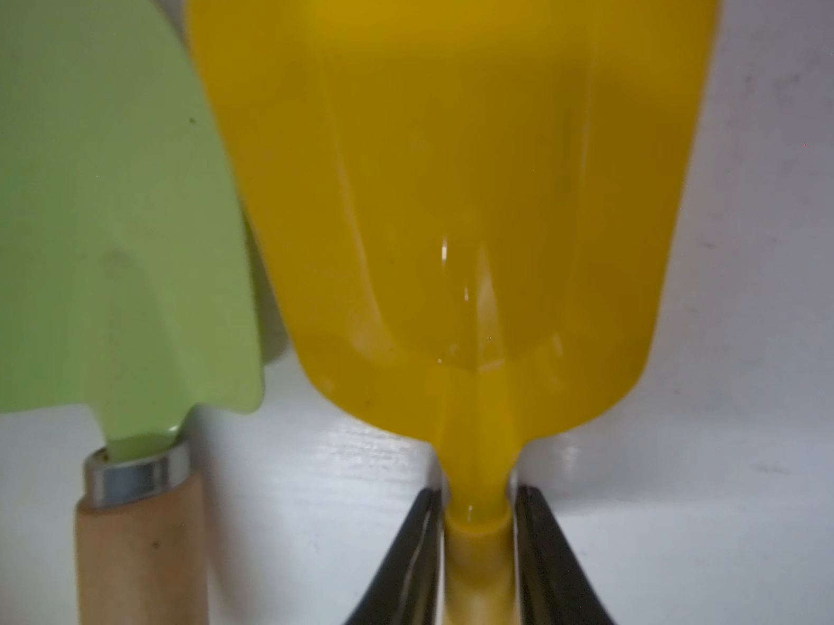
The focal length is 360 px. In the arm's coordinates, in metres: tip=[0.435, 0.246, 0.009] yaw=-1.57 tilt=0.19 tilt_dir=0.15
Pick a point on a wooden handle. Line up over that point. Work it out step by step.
Wooden handle: pixel (143, 573)
Spot straight below the gripper: (471, 509)
Gap right in the image ≈ -0.072 m
Gap up in the image ≈ -0.001 m
Image right, in the arm's axes = (cos(yaw), sin(yaw)) = (cos(-1.57), sin(-1.57)) = (0.001, -1.000)
Image up, in the arm's axes = (-sin(yaw), cos(yaw)) = (1.000, 0.001)
Move = gap right × image right + gap up × image up = -0.072 × (0.001, -1.000) + (-0.001) × (1.000, 0.001) = (-0.001, 0.072) m
Target = tip + move = (0.435, 0.246) + (-0.001, 0.072) = (0.434, 0.318) m
Distance to move = √((-0.001)² + 0.072²) = 0.072 m
Already lined up (within 0.02 m)? 0.072 ≥ 0.02, so no
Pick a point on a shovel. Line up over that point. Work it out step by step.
Shovel: pixel (107, 306)
Spot straight below the gripper: (471, 509)
Gap right in the image ≈ -0.081 m
Gap up in the image ≈ 0.052 m
Image right, in the arm's axes = (cos(yaw), sin(yaw)) = (cos(-1.57), sin(-1.57)) = (0.001, -1.000)
Image up, in the arm's axes = (-sin(yaw), cos(yaw)) = (1.000, 0.001)
Move = gap right × image right + gap up × image up = -0.081 × (0.001, -1.000) + 0.052 × (1.000, 0.001) = (0.052, 0.081) m
Target = tip + move = (0.435, 0.246) + (0.052, 0.081) = (0.487, 0.327) m
Distance to move = √(0.052² + 0.081²) = 0.096 m
Already lined up (within 0.02 m)? 0.096 ≥ 0.02, so no
